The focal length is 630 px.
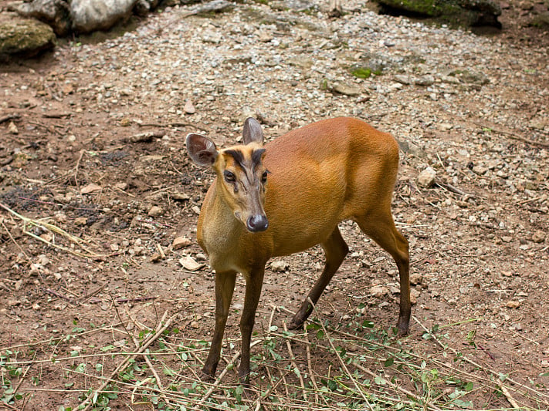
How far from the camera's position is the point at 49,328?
557 cm

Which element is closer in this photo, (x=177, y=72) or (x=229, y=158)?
(x=229, y=158)

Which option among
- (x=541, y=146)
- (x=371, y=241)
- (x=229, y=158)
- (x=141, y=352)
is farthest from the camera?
(x=541, y=146)

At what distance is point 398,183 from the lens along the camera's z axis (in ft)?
25.3

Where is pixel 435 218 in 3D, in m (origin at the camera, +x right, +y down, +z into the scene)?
(1.84, 0.15, 7.22)

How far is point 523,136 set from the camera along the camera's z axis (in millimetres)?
8754

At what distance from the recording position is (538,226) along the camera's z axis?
7.18 meters

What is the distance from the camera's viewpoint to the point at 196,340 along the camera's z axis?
5.54 meters

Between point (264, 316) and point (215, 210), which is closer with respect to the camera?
point (215, 210)

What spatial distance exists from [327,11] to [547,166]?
16.1ft

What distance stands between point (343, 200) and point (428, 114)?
162 inches

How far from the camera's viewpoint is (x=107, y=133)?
8191mm

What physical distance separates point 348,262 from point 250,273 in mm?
2187

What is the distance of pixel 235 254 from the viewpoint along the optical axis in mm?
4647

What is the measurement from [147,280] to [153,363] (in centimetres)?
120

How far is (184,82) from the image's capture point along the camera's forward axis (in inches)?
363

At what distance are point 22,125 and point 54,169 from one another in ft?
3.57

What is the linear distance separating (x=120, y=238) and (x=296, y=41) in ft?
16.8

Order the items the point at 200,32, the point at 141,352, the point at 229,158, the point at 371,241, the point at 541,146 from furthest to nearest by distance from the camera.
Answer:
the point at 200,32 → the point at 541,146 → the point at 371,241 → the point at 141,352 → the point at 229,158

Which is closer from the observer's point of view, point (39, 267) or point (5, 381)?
point (5, 381)

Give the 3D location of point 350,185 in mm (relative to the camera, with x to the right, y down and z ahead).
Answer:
(644, -169, 5328)

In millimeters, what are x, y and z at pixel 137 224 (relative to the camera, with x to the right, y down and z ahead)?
(-1503, 203, 6898)

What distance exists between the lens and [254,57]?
9.76m
